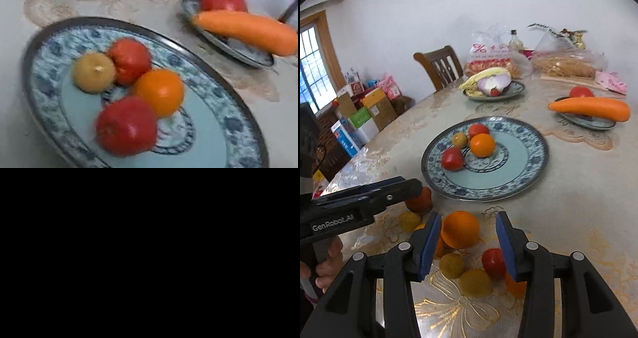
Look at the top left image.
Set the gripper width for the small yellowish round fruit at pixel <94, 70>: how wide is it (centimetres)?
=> 2.7 centimetres
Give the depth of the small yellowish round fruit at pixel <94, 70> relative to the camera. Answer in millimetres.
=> 186 millimetres
